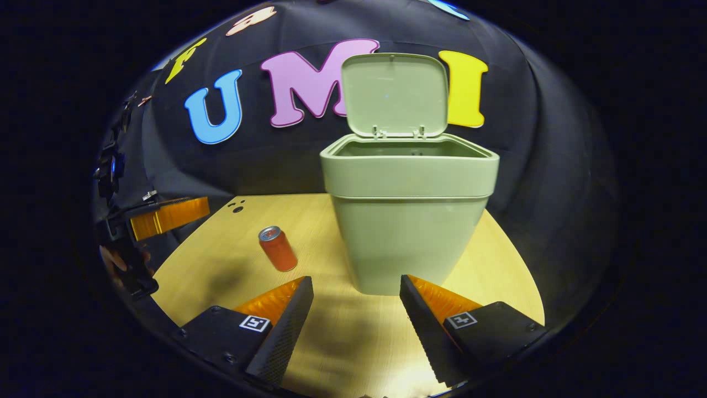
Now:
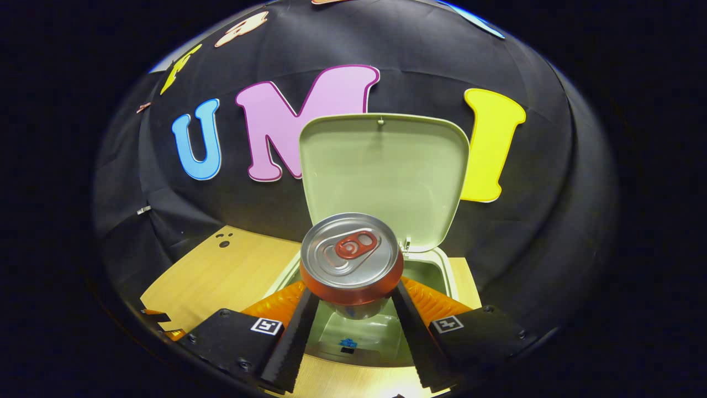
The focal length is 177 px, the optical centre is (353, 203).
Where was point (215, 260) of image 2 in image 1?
[229, 225]
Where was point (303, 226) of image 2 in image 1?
hidden
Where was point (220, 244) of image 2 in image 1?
[233, 210]
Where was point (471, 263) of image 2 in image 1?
hidden
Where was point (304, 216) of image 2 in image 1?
hidden
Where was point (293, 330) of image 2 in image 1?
on the gripper
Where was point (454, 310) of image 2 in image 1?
on the gripper
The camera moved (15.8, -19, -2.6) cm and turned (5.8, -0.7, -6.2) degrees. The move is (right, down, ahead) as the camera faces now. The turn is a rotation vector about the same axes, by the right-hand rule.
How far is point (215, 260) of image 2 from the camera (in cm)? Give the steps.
Same point in image 1: (229, 225)
Lens distortion: too large to triangulate
Estimated depth ≈ 56.6 cm
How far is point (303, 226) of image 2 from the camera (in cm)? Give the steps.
Same point in image 1: hidden, so can't triangulate
Estimated depth ≈ 58.1 cm
